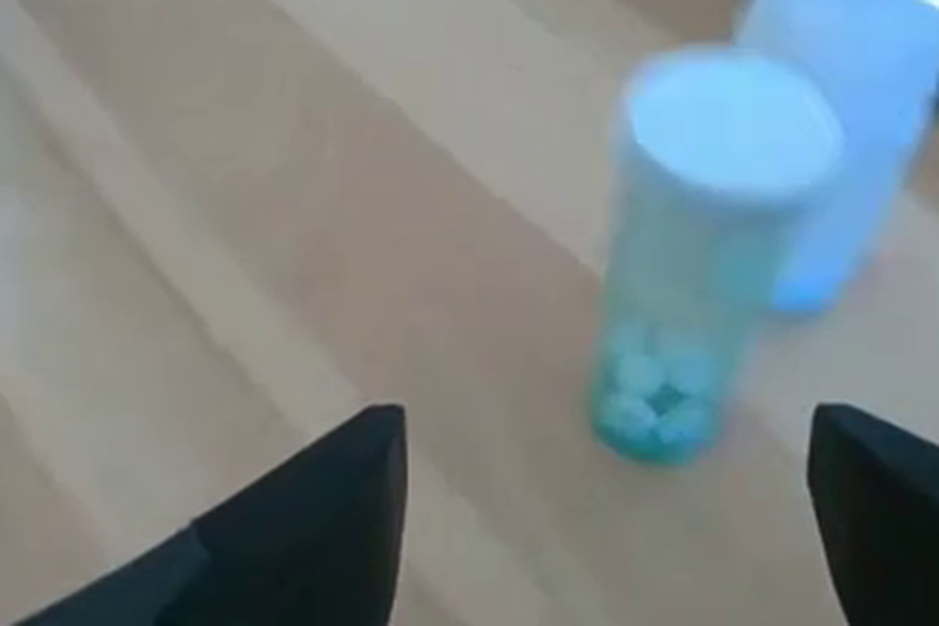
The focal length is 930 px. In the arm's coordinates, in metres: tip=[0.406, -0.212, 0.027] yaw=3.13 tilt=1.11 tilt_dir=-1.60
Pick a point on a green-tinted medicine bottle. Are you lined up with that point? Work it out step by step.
Green-tinted medicine bottle: pixel (699, 254)
Where the gripper would land if it went straight down: (602, 580)
Error right in the image ≈ 0.009 m
Error up in the image ≈ 0.020 m
Image right, in the arm's axes = (cos(yaw), sin(yaw)) = (cos(3.13), sin(3.13)) = (-1.000, 0.012)
Image up, in the arm's axes = (-sin(yaw), cos(yaw)) = (-0.012, -1.000)
Move = error right × image right + error up × image up = 0.009 × (-1.000, 0.012) + 0.020 × (-0.012, -1.000) = (-0.009, -0.020) m
Target = tip + move = (0.406, -0.212) + (-0.009, -0.020) = (0.397, -0.232) m
Distance to move = √((-0.009)² + (-0.020)²) = 0.022 m
Lined up (within 0.02 m)? 0.022 ≥ 0.02, so no
